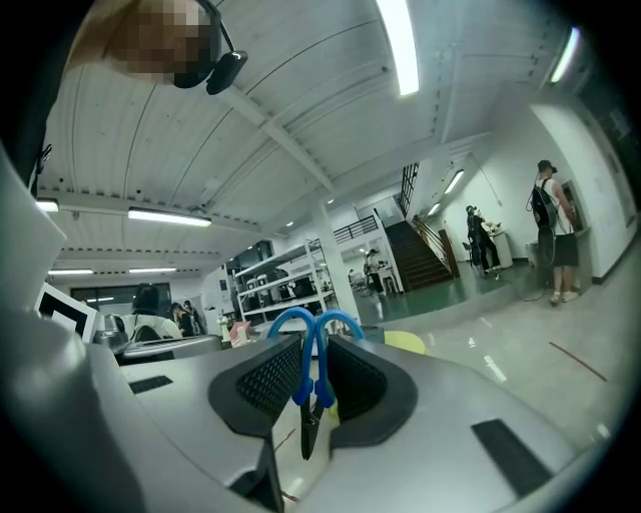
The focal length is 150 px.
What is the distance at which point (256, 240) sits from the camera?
338.0 cm

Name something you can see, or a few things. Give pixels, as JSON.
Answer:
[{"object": "dark blades", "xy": [308, 429]}]

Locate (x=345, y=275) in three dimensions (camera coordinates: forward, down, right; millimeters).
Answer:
(2442, 273, 438)

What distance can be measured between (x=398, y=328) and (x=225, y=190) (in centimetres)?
329.4

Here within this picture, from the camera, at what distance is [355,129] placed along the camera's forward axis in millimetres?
1504

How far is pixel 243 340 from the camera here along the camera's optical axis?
144.3cm

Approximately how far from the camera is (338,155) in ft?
6.271

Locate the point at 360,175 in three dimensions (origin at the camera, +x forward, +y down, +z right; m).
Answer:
(2.261, -1.372, 0.690)

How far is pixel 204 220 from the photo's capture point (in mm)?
1810

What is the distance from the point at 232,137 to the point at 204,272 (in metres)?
4.888

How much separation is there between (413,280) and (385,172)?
9.362 ft

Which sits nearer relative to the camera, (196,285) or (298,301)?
(298,301)

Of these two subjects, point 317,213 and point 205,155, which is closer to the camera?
point 205,155

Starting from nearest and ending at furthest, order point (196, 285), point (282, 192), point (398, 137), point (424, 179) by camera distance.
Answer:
point (398, 137) → point (282, 192) → point (424, 179) → point (196, 285)

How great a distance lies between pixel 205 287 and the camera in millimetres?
4591

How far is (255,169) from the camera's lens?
174.6 centimetres

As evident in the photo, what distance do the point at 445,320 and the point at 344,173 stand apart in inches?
110.83

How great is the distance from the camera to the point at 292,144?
4.591ft
